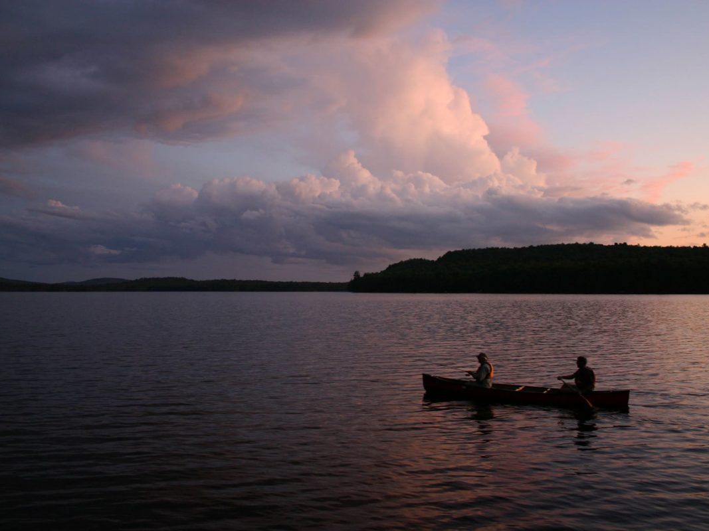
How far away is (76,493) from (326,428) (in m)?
9.47

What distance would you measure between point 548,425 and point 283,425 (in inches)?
436

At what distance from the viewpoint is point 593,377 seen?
2619 centimetres

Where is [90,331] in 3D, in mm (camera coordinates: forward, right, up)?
(66135, -30846, -7756)

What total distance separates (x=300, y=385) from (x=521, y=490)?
18289 millimetres

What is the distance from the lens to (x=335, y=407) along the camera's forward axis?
26.4 metres

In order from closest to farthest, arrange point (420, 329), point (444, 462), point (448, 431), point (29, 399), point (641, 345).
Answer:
point (444, 462)
point (448, 431)
point (29, 399)
point (641, 345)
point (420, 329)

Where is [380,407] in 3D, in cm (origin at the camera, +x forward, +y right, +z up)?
(2657, 124, -675)

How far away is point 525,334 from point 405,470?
4867 cm

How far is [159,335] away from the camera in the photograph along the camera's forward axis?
205 ft

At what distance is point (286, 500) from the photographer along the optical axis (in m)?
14.9

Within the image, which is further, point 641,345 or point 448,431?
point 641,345

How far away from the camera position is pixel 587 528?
13220 millimetres

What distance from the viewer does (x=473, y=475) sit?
16858 millimetres

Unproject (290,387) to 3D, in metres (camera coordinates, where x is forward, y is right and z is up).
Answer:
(31.35, -3.59, -6.86)

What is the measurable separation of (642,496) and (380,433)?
30.9 ft

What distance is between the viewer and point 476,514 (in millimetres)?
13987

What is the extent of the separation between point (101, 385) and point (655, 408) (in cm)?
2868

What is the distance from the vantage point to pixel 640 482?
53.5 ft

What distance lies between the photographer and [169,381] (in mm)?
33057

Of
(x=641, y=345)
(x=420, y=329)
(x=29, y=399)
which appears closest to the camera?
(x=29, y=399)

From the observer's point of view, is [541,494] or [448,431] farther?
[448,431]

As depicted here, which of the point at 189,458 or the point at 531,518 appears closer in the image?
the point at 531,518
